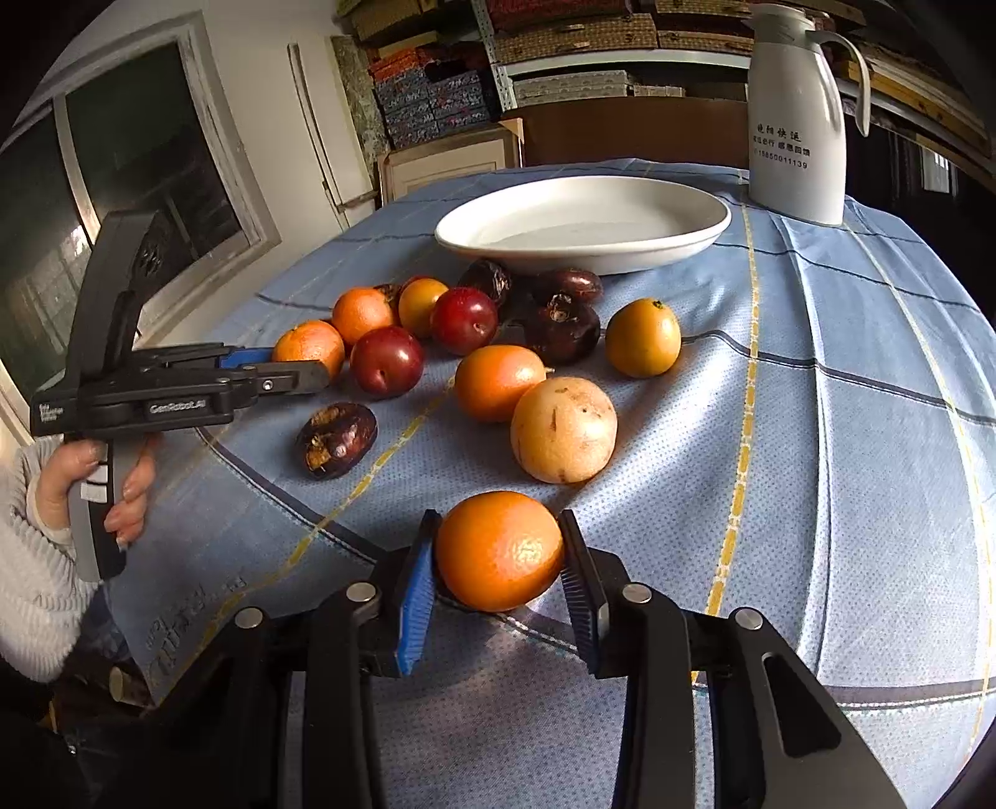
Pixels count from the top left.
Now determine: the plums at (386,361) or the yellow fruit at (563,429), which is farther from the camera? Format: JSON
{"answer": "plums"}
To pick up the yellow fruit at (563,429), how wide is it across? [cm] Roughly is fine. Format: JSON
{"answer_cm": 4}
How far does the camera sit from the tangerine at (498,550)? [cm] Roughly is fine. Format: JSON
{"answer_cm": 10}
